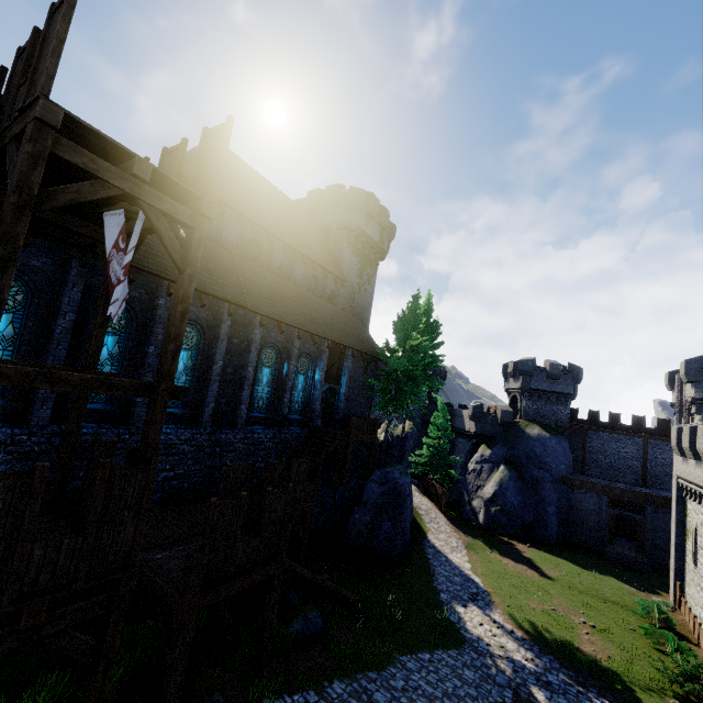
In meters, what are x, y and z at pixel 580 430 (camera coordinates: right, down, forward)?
(23.82, 8.17, 36.56)

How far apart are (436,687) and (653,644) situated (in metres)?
14.3

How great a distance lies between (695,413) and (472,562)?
22236 millimetres

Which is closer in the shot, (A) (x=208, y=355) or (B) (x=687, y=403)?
(A) (x=208, y=355)

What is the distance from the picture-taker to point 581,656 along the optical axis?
54.1 ft

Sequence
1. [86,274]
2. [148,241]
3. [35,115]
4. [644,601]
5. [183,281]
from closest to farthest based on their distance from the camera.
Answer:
[35,115]
[183,281]
[86,274]
[148,241]
[644,601]

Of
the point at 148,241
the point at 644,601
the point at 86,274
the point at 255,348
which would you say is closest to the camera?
the point at 86,274

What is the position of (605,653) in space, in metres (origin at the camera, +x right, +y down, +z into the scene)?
(12.31, 14.60, 17.02)

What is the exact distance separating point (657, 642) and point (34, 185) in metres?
30.2

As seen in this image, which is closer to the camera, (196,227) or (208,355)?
(196,227)

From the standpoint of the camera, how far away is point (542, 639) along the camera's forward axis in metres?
17.3

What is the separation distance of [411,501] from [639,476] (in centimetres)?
2815

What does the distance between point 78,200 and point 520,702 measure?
20496 millimetres

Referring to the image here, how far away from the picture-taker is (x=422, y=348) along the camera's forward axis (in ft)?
87.0

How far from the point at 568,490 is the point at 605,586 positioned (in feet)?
34.4

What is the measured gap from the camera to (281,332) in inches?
764

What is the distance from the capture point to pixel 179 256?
305 inches

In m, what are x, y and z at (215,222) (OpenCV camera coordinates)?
(-7.61, -7.24, 19.72)

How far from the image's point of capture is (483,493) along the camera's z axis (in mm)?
35188

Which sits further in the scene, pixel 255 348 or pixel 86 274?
pixel 255 348

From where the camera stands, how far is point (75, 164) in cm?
607

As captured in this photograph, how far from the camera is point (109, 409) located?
1288cm

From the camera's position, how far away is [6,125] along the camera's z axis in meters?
6.39
